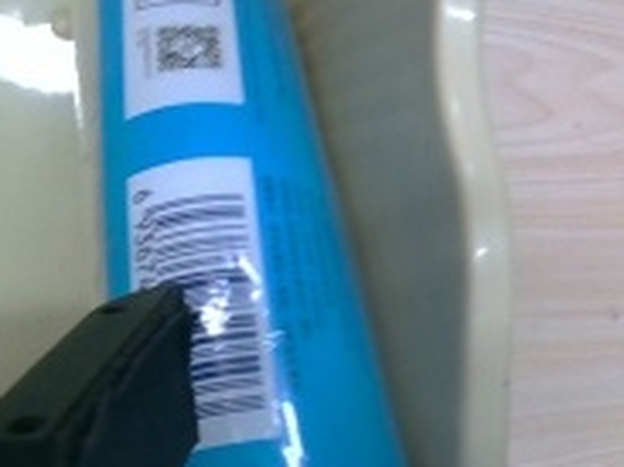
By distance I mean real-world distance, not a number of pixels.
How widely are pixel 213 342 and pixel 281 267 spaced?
0.021m

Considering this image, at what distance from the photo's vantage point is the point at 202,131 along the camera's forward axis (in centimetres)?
15.6

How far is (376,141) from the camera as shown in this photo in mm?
167

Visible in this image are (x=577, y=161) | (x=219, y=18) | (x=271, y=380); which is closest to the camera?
(x=271, y=380)

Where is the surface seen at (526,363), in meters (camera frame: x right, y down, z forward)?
(0.092, 0.055, 0.307)

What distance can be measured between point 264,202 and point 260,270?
0.019 m

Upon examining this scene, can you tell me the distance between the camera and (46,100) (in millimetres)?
257

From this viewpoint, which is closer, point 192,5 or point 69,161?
point 192,5

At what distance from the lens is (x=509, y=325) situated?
0.133m

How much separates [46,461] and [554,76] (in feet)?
0.922

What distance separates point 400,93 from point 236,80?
3.8 centimetres

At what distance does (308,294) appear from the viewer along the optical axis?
5.26 inches

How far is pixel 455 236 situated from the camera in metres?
0.135

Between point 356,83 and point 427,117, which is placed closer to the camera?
point 427,117

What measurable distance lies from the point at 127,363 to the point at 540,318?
25.6cm

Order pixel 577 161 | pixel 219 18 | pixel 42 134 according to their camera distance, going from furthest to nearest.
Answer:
1. pixel 577 161
2. pixel 42 134
3. pixel 219 18

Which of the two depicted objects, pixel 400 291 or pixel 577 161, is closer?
pixel 400 291

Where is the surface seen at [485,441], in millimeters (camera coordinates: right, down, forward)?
(32, 38, 132)

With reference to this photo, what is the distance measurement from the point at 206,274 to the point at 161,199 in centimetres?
2.2

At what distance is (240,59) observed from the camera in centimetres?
17.2

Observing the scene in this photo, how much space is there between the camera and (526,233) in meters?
0.304

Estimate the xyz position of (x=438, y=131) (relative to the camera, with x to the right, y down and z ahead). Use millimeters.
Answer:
(24, -19, 138)

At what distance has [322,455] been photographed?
10.9 centimetres
